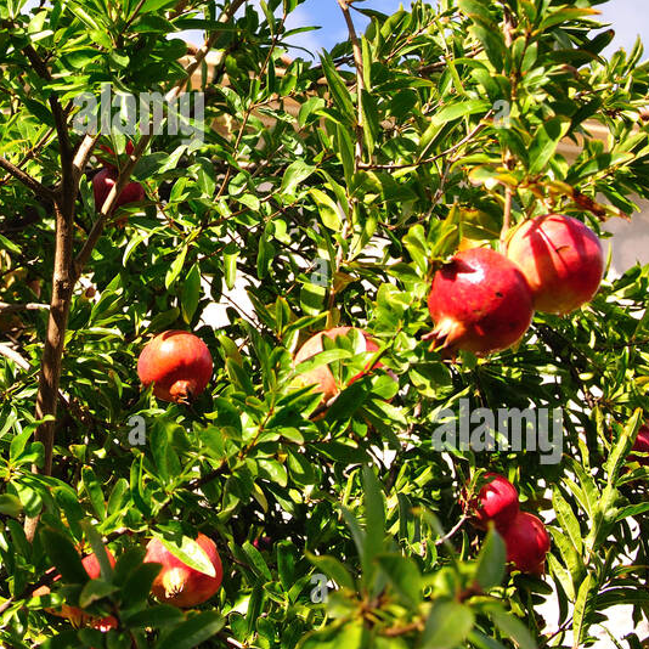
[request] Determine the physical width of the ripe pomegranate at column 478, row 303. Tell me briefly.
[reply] Roughly 3.2 in.
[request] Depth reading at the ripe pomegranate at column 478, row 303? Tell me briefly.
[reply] Looks like 38.5 in.
